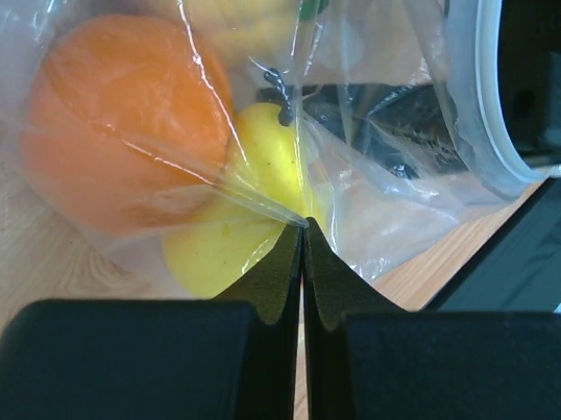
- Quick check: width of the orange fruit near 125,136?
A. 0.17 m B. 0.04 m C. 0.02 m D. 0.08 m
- D.
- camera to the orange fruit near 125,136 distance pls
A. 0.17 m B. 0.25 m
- A.
